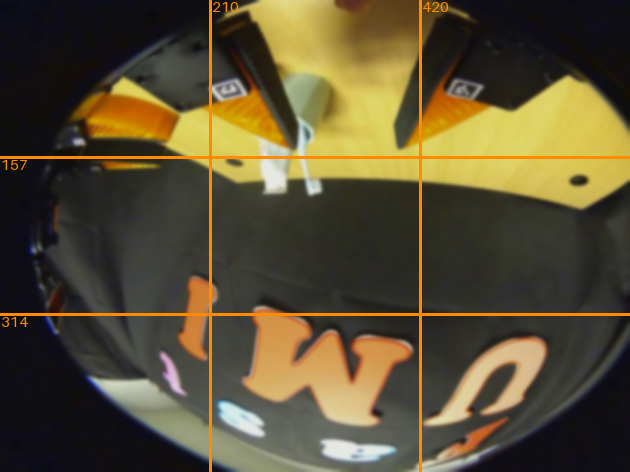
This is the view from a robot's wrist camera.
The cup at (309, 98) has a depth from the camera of 206 mm.
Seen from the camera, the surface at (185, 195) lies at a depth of 651 mm.
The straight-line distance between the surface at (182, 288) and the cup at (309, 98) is 791 mm.
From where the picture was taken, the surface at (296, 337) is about 454 mm away.
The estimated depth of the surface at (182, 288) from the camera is 661 mm.
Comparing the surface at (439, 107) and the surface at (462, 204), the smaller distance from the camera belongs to the surface at (439, 107).
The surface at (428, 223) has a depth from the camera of 415 mm.
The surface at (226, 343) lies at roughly 511 mm from the camera.
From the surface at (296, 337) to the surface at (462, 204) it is 536 mm.
